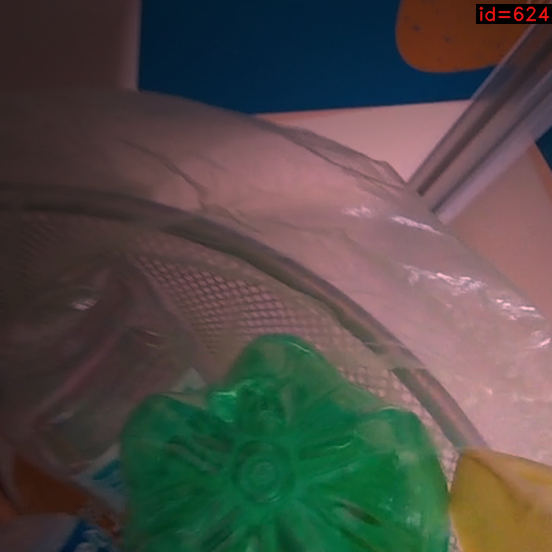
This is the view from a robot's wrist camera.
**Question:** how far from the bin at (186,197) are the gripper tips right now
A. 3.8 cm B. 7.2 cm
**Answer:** B.

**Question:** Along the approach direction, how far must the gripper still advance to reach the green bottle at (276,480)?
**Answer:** 0.6 cm.

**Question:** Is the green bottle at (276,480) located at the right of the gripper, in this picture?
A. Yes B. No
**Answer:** A.

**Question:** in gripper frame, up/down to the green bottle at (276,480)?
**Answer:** Down: 0.7 cm.

